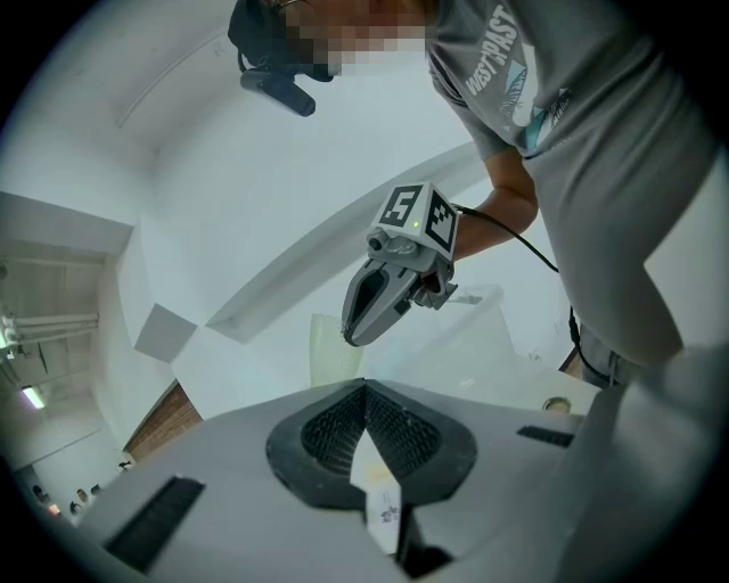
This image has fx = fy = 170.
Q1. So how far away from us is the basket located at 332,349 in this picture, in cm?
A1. 18.2 centimetres

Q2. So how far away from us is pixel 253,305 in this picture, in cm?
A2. 72.1 centimetres

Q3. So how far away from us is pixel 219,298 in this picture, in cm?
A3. 55.6 centimetres

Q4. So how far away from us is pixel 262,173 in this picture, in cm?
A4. 51.0 centimetres

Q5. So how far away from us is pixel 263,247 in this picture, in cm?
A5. 54.7 centimetres

